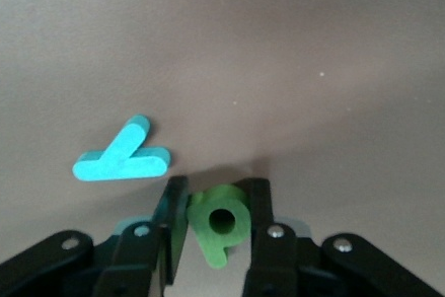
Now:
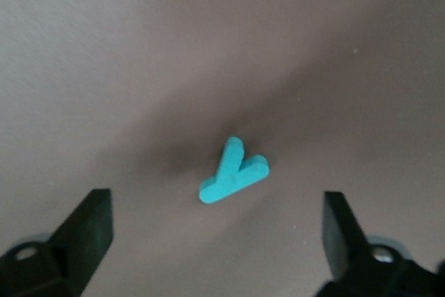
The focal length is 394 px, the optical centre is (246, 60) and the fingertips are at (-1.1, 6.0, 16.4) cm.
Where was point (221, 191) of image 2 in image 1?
[100, 171]
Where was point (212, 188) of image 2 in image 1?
[91, 163]
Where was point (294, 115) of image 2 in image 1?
[223, 118]
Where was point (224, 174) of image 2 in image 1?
[112, 153]
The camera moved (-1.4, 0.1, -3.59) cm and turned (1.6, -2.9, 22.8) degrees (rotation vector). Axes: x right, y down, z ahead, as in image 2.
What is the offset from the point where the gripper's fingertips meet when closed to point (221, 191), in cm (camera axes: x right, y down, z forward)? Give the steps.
Match in image 1: (100, 171)
Lens distortion: small
With the camera's turn undone = (100, 171) rotated by (-1.6, 2.9, -22.8) degrees = (176, 225)
Parallax in x = 176 - 221 = -45 px
Pixels from centre = 176 - 246 = -70 px
Depth = (focal length * move right - pixels from centre * move ahead) / parallax = (394 * (-1.4) - (-70) * (-3.59)) / (-45) = (-551.6 - 251.3) / (-45) = -802.9 / (-45) = 17.8 cm
Right of the camera = (x - centre x) * depth / focal length = (221 - 246) * 17.8 / 394 = -1.1 cm
Down from the camera = (y - centre y) * depth / focal length = (191 - 60) * 17.8 / 394 = 5.9 cm
Offset = (right, down, depth) - fingertips = (-1.1, 5.9, 17.8) - (-1.1, 6.0, 16.4) = (0.0, -0.1, 1.4) cm
Between the fingers? maybe
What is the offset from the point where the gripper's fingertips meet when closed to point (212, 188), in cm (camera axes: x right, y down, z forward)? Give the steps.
Match in image 1: (91, 163)
Lens distortion: small
With the camera's turn undone = (91, 163) rotated by (-1.6, 2.9, -22.8) degrees = (165, 221)
Parallax in x = 165 - 212 = -47 px
Pixels from centre = 165 - 246 = -81 px
Depth = (focal length * move right - pixels from centre * move ahead) / parallax = (394 * (-1.4) - (-81) * (-3.59)) / (-47) = (-551.6 - 290.79) / (-47) = -842.39 / (-47) = 17.9 cm
Right of the camera = (x - centre x) * depth / focal length = (212 - 246) * 17.9 / 394 = -1.5 cm
Down from the camera = (y - centre y) * depth / focal length = (188 - 60) * 17.9 / 394 = 5.8 cm
Offset = (right, down, depth) - fingertips = (-1.5, 5.8, 17.9) - (-1.1, 6.0, 16.4) = (-0.4, -0.2, 1.5) cm
Between the fingers? no
